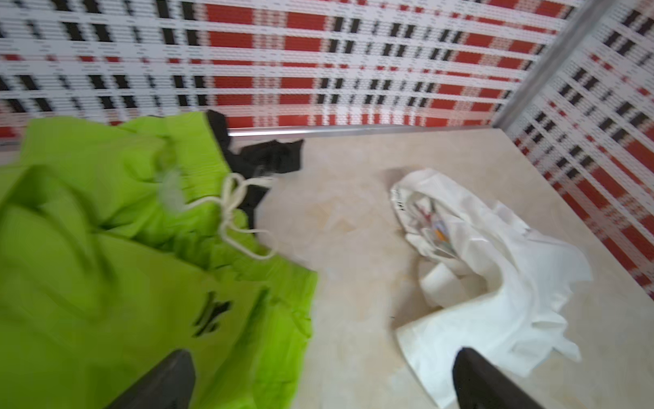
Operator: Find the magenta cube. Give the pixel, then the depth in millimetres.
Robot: I can't answer that: there isn't a magenta cube in the photo.
Operator: Estimate, in the real 3D scene, the distance from the spot at pixel (627,155) to the white drawstring seen at (232,205). Use millimetres.
Robot: 726 millimetres or so.
